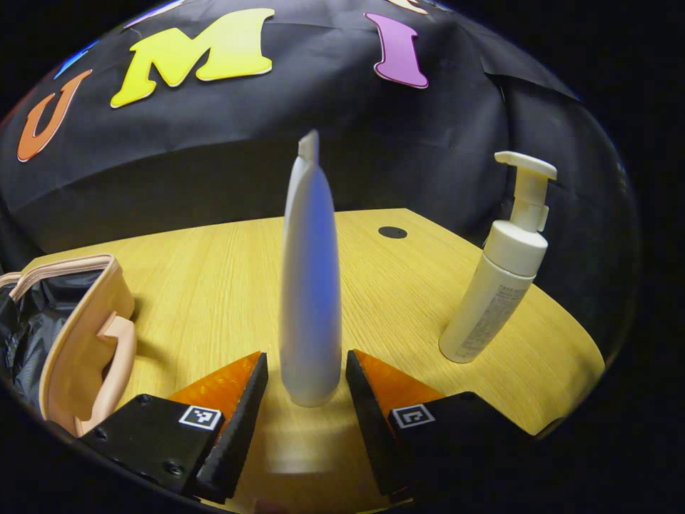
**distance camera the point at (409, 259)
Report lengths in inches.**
11.4 in.

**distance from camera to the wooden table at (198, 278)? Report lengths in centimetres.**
22.0 cm.

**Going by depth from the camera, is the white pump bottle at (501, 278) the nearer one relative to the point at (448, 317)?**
Yes.

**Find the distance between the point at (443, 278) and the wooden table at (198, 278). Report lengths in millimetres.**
289 mm.

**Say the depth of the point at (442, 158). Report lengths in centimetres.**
45.0 cm.

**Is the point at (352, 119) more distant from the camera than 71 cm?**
No.

